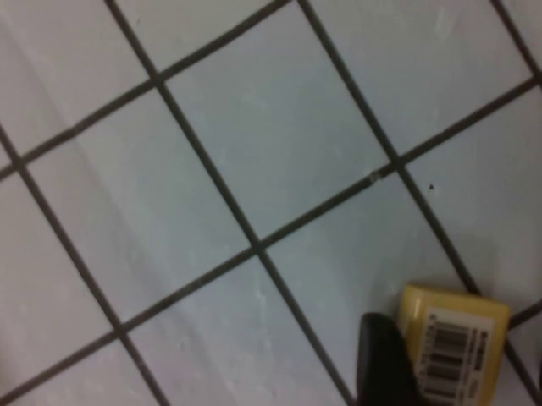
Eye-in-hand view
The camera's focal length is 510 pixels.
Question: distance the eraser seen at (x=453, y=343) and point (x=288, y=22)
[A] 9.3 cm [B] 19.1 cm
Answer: A

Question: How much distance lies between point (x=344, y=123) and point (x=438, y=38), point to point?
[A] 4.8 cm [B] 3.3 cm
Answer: B

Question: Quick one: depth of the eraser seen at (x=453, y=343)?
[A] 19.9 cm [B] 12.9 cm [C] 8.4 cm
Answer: B

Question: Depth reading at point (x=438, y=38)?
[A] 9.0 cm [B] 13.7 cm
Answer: B

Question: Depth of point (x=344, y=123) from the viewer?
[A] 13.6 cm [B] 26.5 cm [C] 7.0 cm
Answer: A

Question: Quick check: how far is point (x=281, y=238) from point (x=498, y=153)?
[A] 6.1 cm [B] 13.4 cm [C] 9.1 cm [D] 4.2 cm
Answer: A

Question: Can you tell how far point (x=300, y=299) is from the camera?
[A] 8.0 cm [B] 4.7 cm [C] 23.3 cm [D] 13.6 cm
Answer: D

